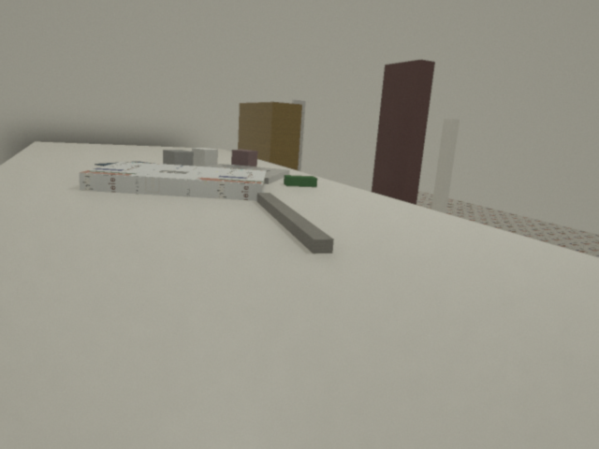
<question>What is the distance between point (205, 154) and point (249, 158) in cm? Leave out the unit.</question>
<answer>9.0</answer>
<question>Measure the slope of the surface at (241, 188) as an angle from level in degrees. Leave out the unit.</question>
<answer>89</answer>
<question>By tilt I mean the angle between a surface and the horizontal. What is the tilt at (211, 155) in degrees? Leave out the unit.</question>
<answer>90</answer>
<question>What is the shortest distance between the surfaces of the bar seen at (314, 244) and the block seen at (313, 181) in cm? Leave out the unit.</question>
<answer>15.7</answer>
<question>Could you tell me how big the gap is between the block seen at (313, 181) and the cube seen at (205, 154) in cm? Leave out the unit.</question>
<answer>22.9</answer>
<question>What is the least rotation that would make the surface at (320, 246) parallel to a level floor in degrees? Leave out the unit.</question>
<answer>90</answer>
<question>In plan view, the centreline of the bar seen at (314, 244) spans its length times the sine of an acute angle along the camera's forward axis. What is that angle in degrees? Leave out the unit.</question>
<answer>73</answer>
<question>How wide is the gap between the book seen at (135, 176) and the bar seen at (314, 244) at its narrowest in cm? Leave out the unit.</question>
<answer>0.5</answer>
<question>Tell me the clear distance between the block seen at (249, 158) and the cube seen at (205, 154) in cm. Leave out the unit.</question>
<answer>3.2</answer>
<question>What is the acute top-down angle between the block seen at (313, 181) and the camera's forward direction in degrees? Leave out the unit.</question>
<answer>76</answer>
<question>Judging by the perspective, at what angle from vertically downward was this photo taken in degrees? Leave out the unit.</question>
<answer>77</answer>
